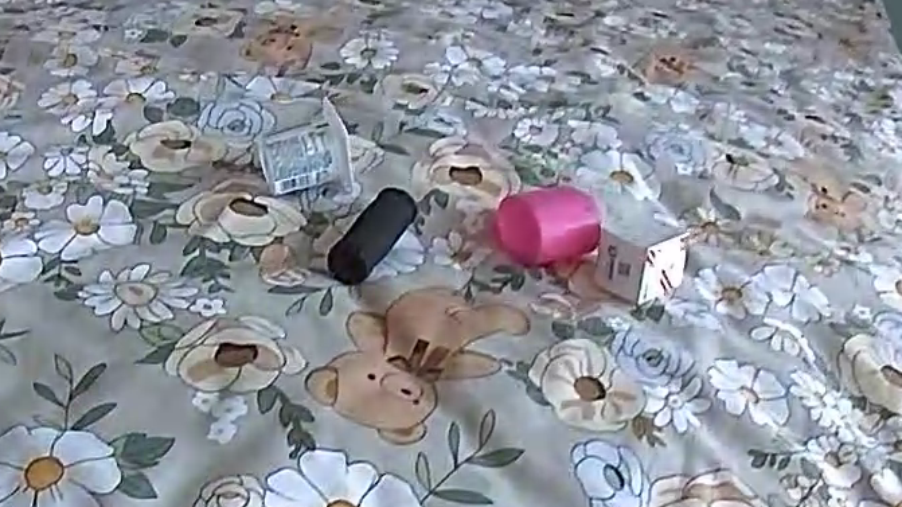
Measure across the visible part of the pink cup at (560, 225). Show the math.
Physical size ≈ 8.0 cm
Edge pixels: (492, 225), (600, 225)
Apparent size = 600 - 492 = 108 px
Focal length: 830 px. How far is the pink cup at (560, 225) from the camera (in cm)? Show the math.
Depth = focal length × physical size / apparent size = 830 × 8.0 / 108 = 61.5 cm
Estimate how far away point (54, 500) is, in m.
0.369
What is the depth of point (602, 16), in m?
1.103
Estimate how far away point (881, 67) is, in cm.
123.4
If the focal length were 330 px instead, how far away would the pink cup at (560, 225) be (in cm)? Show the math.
Depth = focal length × physical size / apparent size = 330 × 8.0 / 108 = 24.4 cm
